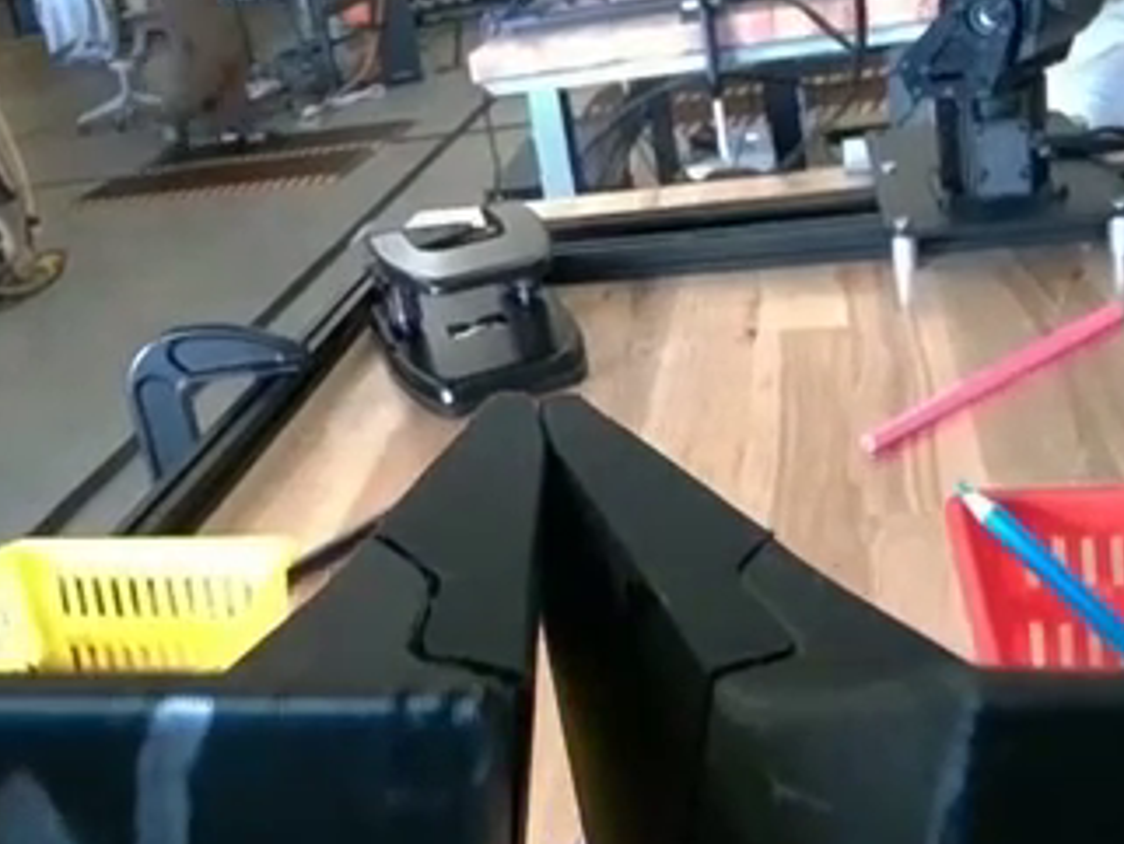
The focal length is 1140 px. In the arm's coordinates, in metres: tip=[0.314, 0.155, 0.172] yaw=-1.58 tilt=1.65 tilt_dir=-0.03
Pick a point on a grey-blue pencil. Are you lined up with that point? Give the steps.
Grey-blue pencil: pixel (1059, 579)
Spot straight below the gripper: below the picture
Offset right in the picture ~ 0.124 m
Offset up in the picture ~ 0.161 m
Picture right, in the arm's axes = (cos(yaw), sin(yaw)) = (cos(-1.58), sin(-1.58)) = (-0.009, -1.000)
Picture up, in the arm's axes = (-sin(yaw), cos(yaw)) = (1.000, -0.009)
Move = offset right * picture right + offset up * picture up = 0.124 * (-0.009, -1.000) + 0.161 * (1.000, -0.009) = (0.160, -0.125) m
New position = tip + move = (0.314, 0.155) + (0.160, -0.125) = (0.474, 0.030) m
Length of the move = sqrt(0.160**2 + (-0.125)**2) = 0.203 m
Lined up (within 0.02 m)? 0.203 >= 0.02, so no
